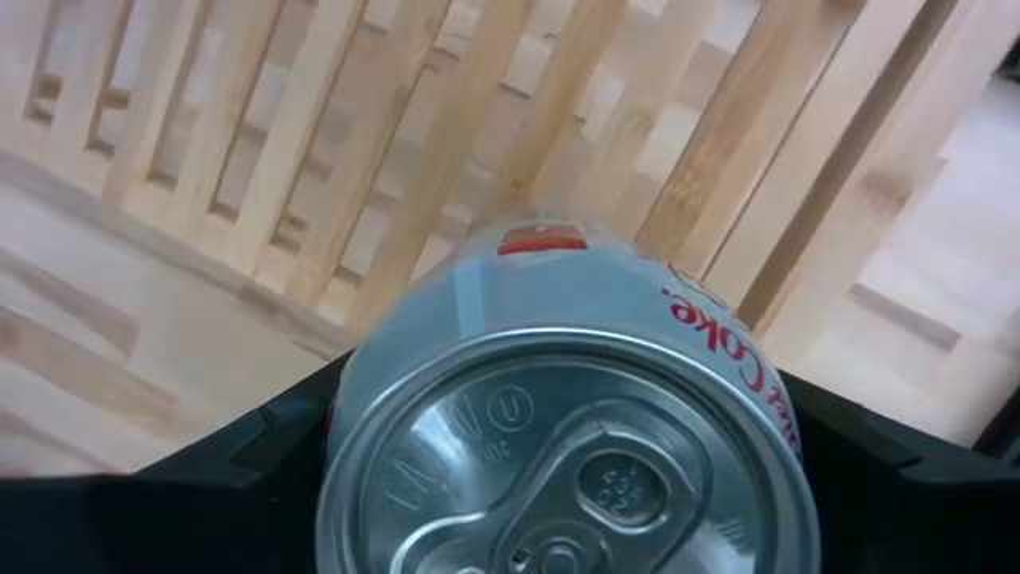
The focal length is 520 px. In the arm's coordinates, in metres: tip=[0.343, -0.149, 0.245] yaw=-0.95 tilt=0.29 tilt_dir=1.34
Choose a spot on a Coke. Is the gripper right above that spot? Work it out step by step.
Coke: at (557, 463)
Where the gripper would land: (557, 370)
Error right in the picture ≈ 0.005 m
Error up in the picture ≈ 0.005 m (measured in the arm's xy plane; from this camera angle, the point appears below the landing spot)
Picture right, in the arm's axes = (cos(yaw), sin(yaw)) = (cos(-0.95), sin(-0.95)) = (0.582, -0.813)
Picture up, in the arm's axes = (-sin(yaw), cos(yaw)) = (0.813, 0.582)
Move = error right * picture right + error up * picture up = 0.005 * (0.582, -0.813) + 0.005 * (0.813, 0.582) = (0.007, -0.001) m
Goal = tip + move = (0.343, -0.149) + (0.007, -0.001) = (0.350, -0.150) m
Length of the move = sqrt(0.007^2 + (-0.001)^2) = 0.007 m
Lined up (within 0.02 m)? 0.007 < 0.02, so yes
